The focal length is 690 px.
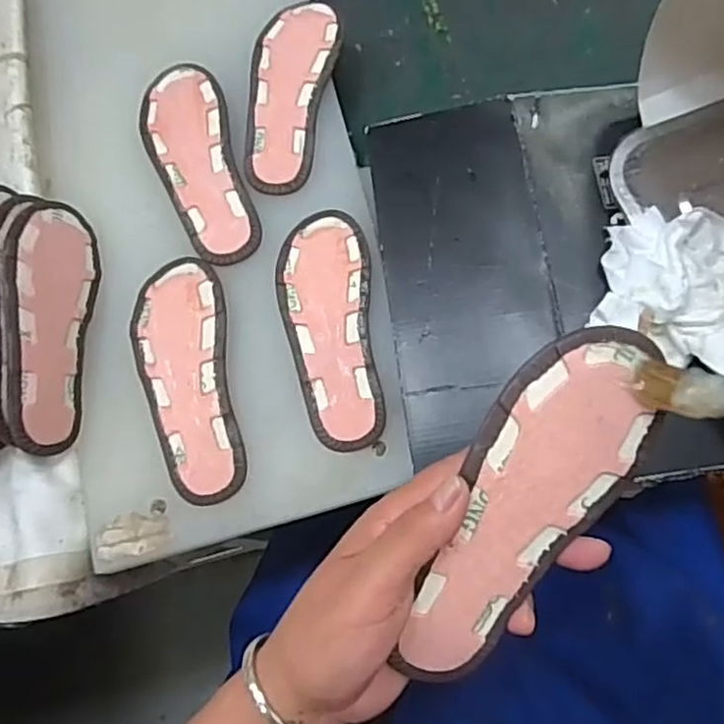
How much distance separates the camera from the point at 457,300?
1.638 ft

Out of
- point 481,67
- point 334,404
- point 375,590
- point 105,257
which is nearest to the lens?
point 375,590

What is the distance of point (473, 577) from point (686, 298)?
0.262m

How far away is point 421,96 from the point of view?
606mm

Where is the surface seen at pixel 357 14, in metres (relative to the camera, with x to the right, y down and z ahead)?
(-0.002, -0.321, 0.630)

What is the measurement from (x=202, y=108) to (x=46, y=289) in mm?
188

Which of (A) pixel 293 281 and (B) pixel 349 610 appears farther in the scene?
(A) pixel 293 281

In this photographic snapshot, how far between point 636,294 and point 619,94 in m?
0.182

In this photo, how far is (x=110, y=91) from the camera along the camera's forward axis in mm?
557

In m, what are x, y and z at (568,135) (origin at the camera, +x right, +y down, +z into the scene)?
(0.162, -0.176, 0.517)

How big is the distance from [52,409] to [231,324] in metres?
0.131

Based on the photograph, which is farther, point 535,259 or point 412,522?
point 535,259

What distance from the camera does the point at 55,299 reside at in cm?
49.2

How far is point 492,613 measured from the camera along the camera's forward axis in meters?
0.301

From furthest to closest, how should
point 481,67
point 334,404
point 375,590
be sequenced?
point 481,67 > point 334,404 > point 375,590

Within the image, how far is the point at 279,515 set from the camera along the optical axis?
474 millimetres

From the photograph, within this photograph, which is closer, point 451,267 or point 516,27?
point 451,267

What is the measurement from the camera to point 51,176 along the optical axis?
0.556 m

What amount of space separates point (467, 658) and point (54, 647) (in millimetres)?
1092

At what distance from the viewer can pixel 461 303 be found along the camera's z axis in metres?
0.499

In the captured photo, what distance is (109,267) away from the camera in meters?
0.529

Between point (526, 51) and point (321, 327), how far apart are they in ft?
1.081

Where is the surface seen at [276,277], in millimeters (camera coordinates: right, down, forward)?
(-61, -63, 511)
